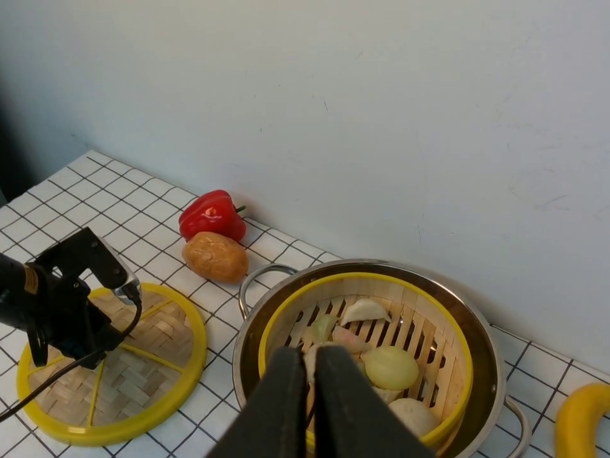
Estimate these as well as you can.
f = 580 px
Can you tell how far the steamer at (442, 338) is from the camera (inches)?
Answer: I'd estimate 24.6 inches.
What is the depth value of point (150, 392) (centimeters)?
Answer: It's 63.6 centimeters away.
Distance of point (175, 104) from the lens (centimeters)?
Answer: The depth is 82.0 centimeters.
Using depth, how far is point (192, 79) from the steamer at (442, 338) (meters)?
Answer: About 0.458 meters, straight-line.
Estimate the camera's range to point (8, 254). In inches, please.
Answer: The camera is 33.0 inches from point (8, 254).
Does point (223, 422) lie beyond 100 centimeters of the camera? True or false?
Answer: False
